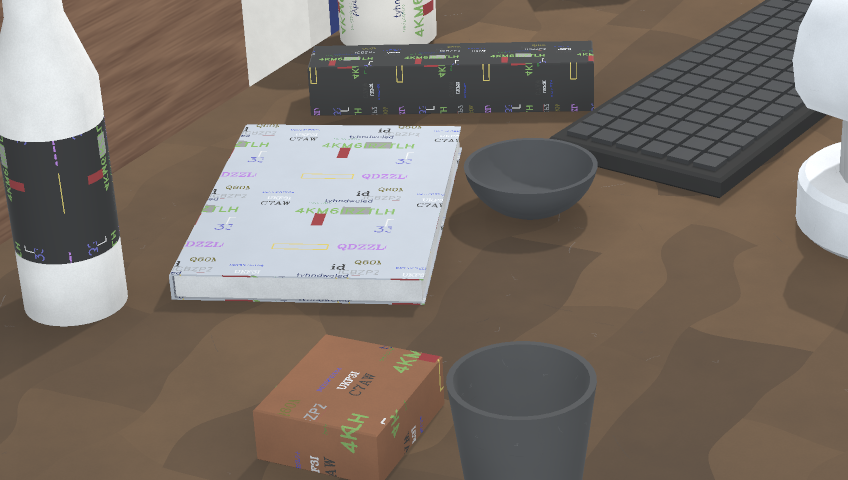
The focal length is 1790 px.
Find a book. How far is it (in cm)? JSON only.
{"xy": [323, 216], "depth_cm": 109.9}
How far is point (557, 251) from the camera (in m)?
1.081
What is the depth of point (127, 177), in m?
1.202
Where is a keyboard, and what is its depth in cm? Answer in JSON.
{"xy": [707, 107], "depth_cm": 122.4}
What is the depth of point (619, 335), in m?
0.989
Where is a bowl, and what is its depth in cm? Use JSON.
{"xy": [530, 175], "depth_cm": 115.8}
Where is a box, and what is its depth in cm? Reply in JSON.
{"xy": [451, 78], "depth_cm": 126.3}
